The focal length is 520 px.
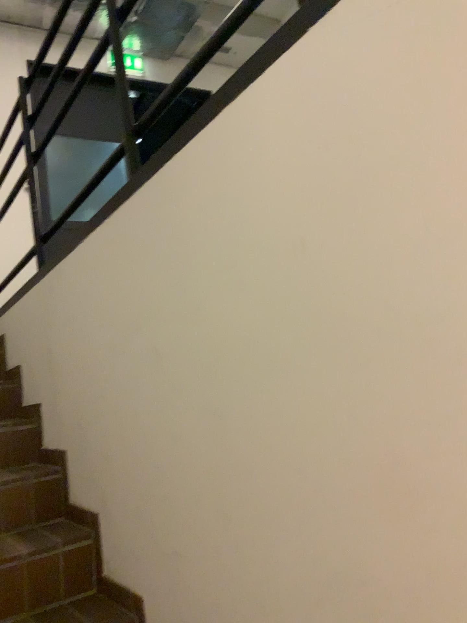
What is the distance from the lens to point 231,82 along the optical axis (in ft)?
3.39

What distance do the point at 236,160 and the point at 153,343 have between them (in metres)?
0.54

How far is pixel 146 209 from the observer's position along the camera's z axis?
1.39 metres

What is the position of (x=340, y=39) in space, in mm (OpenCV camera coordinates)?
(168, -412, 806)

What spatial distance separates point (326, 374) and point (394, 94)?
0.43m

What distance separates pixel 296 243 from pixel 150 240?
58cm

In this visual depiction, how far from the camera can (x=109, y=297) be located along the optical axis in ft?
5.22

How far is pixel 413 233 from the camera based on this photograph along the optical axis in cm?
70

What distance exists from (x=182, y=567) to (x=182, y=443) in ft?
1.00

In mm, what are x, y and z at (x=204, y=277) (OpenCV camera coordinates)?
(-61, -60, 1133)

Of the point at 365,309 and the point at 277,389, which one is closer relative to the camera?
the point at 365,309

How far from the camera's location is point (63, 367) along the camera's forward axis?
1.98 metres

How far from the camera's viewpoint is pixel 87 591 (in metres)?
1.60

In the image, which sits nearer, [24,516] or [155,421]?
[155,421]

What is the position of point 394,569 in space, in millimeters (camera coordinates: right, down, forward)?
(230, 376, 738)

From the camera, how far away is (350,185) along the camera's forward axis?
0.79 m

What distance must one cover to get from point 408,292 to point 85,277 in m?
1.28

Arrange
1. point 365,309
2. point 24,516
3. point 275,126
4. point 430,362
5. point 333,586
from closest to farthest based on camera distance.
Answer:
1. point 430,362
2. point 365,309
3. point 333,586
4. point 275,126
5. point 24,516

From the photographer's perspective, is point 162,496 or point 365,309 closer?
point 365,309

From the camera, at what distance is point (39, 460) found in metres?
2.04

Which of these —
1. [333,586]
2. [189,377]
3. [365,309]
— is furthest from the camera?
[189,377]

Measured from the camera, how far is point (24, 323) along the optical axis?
2.43 metres

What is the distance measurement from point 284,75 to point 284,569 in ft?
2.87
